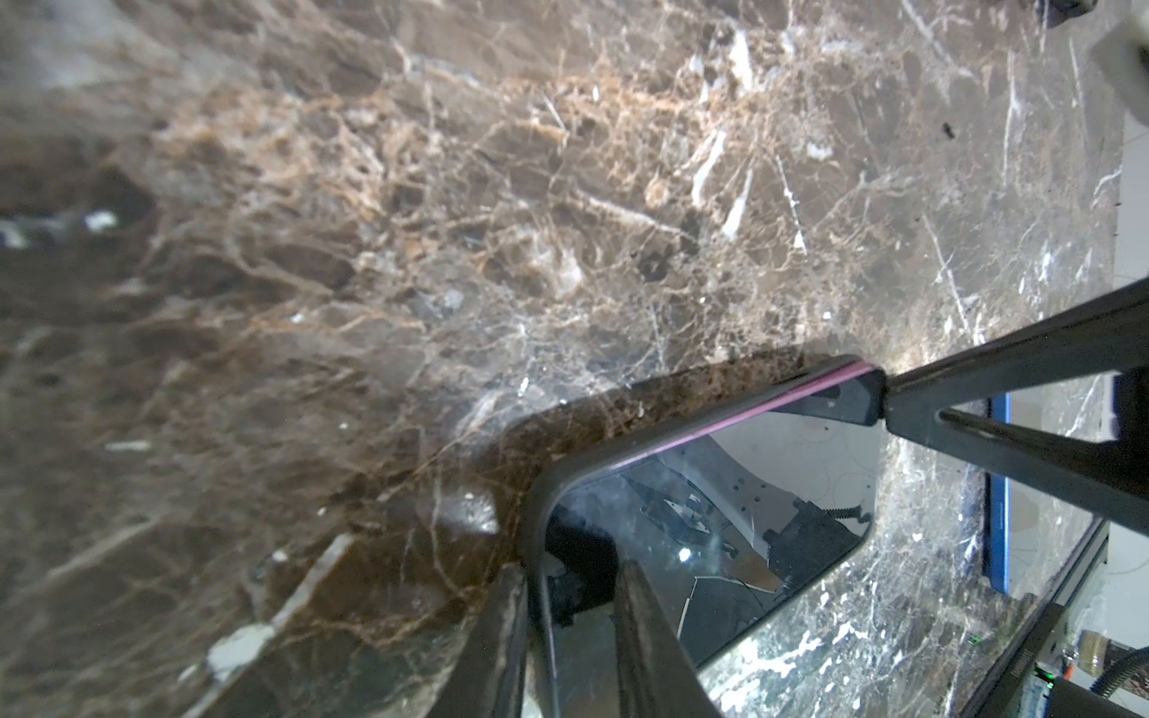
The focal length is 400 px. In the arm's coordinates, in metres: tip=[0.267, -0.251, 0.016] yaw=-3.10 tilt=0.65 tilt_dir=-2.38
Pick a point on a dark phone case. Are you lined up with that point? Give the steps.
Dark phone case: pixel (539, 497)
Going straight down, the gripper lands at: (565, 591)
Offset right in the image ≈ -0.007 m
Offset up in the image ≈ 0.023 m
Image right, in the arm's axes = (cos(yaw), sin(yaw)) = (cos(-3.10), sin(-3.10)) = (-0.999, -0.042)
Image up, in the arm's axes = (-sin(yaw), cos(yaw)) = (0.042, -0.999)
Move = offset right × image right + offset up × image up = -0.007 × (-0.999, -0.042) + 0.023 × (0.042, -0.999) = (0.008, -0.023) m
Target = tip + move = (0.267, -0.251) + (0.008, -0.023) = (0.275, -0.274) m
Length of the move = √(0.008² + (-0.023)²) = 0.024 m
Lined up (within 0.02 m)? 0.024 ≥ 0.02, so no
